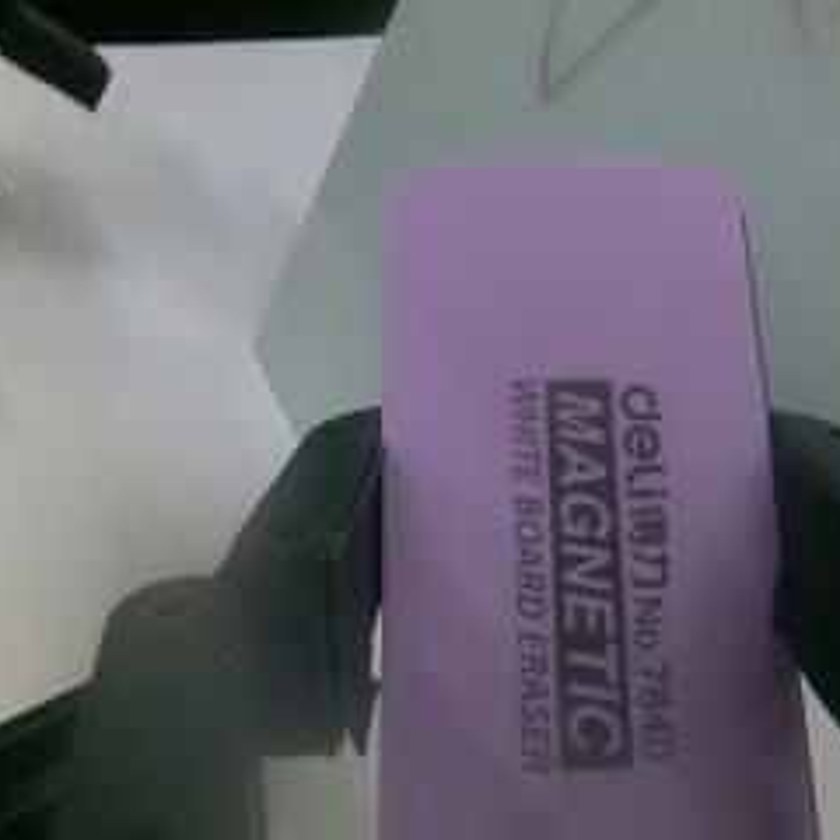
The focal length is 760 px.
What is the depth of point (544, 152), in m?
0.199
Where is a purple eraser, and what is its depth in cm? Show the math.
Pixel: (593, 691)
Opposite edges: (386, 500), (771, 500)
Span in pixels = 771 − 386 = 385 px
True span ≈ 4.2 cm
Distance = focal length × true span / span in pixels = 760 × 4.2 / 385 = 8.3 cm
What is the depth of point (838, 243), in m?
0.144
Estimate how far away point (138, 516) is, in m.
0.250
